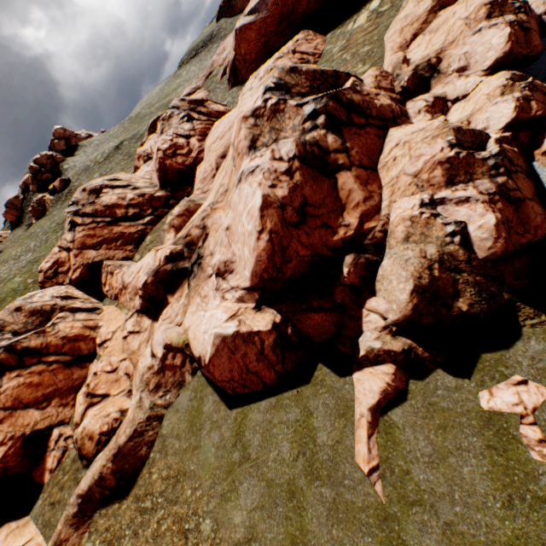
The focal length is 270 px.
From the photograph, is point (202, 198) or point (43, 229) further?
point (43, 229)

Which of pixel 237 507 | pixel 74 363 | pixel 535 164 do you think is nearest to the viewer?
pixel 237 507

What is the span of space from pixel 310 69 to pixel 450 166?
11.4 metres

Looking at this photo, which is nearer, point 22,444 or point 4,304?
point 22,444

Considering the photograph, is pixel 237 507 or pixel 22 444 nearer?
pixel 237 507

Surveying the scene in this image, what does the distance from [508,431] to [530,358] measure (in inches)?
90.8

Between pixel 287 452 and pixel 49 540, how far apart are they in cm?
1521

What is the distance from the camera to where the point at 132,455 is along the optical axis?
46.1 feet

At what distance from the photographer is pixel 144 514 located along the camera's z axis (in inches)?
494

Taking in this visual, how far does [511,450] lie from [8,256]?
77.4 m

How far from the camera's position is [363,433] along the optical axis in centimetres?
931

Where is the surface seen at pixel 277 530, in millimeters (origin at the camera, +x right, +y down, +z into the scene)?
(163, 8929, 9477)

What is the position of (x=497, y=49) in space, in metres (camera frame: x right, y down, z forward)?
(11.55, -11.46, 14.02)

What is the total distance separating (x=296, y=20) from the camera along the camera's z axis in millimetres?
38031

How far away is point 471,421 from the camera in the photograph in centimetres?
829

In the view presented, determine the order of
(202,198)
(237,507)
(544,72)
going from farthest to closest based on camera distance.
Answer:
(202,198) → (544,72) → (237,507)

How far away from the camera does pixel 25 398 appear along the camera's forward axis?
19.0 metres

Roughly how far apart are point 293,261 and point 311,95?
1092 cm

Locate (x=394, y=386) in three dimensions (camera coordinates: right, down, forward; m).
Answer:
(4.22, 3.93, 9.48)

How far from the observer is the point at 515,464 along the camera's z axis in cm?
743

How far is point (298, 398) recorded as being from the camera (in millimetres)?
11430

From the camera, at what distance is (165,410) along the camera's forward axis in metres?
15.1

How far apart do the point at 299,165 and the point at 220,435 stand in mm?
13016
